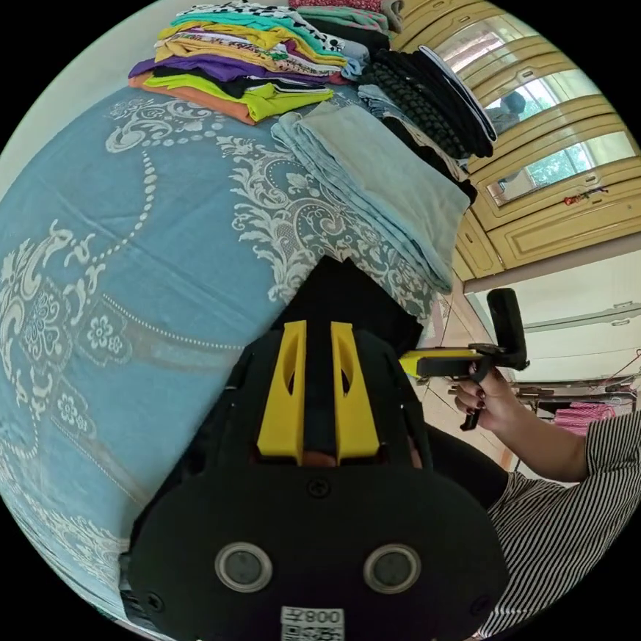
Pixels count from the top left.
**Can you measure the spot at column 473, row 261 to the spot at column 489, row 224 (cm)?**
46.5 cm

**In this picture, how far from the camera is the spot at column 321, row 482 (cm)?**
4.7 cm

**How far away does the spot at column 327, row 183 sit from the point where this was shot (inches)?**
16.7 in

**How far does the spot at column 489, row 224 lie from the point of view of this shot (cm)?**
145.0 cm

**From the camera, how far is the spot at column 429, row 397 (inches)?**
61.9 in

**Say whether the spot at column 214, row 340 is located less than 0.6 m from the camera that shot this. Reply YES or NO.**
YES

